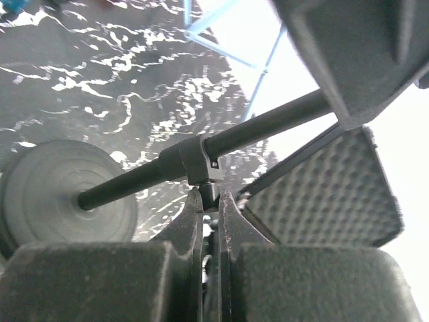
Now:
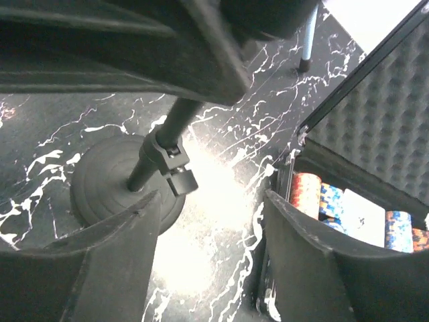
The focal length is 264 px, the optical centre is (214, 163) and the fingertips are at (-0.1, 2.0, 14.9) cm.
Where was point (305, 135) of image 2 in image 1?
[244, 202]
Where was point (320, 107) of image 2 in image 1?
[261, 179]
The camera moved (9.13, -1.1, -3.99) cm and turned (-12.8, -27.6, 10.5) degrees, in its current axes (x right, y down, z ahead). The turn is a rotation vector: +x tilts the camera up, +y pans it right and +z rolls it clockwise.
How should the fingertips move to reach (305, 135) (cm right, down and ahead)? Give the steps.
Match in image 1: (244, 202)
Lens distortion: small
With the camera's turn undone = (244, 202) rotated by (12.8, 27.6, -10.5) degrees = (394, 123)
Shift in x = 394 − 305 = 89 px
Pixels from centre = 394 − 214 = 180 px
Depth = (focal length × move right − pixels from centre × move ahead) / shift = (264 × 9.13 − 180 × (-3.99)) / 89 = (2410.32 − (-718.2)) / 89 = 3128.52 / 89 = 35.2 cm
Right of the camera = (x − centre x) × depth / focal length = (305 − 214) × 35.2 / 264 = 12.1 cm
Down from the camera = (y − centre y) × depth / focal length = (135 − 163) × 35.2 / 264 = -3.7 cm
Offset = (right, down, depth) − fingertips = (12.1, -3.7, 35.2) − (-0.1, 2.0, 14.9) = (12.2, -5.7, 20.3) cm
Would closing now pinch that exact spot? no
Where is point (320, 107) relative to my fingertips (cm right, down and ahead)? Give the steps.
Match in image 1: (261, 179)
Lens distortion: small
With the camera's turn undone = (261, 179) rotated by (12.8, 27.6, -10.5) degrees = (417, 90)
Shift in x = 417 − 320 = 97 px
Pixels from centre = 417 − 214 = 203 px
Depth = (focal length × move right − pixels from centre × move ahead) / shift = (264 × 9.13 − 203 × (-3.99)) / 97 = (2410.32 − (-809.97)) / 97 = 3220.29 / 97 = 33.2 cm
Right of the camera = (x − centre x) × depth / focal length = (320 − 214) × 33.2 / 264 = 13.3 cm
Down from the camera = (y − centre y) × depth / focal length = (107 − 163) × 33.2 / 264 = -7.0 cm
Offset = (right, down, depth) − fingertips = (13.3, -7.0, 33.2) − (-0.1, 2.0, 14.9) = (13.4, -9.0, 18.3) cm
Would closing now pinch that exact spot? no
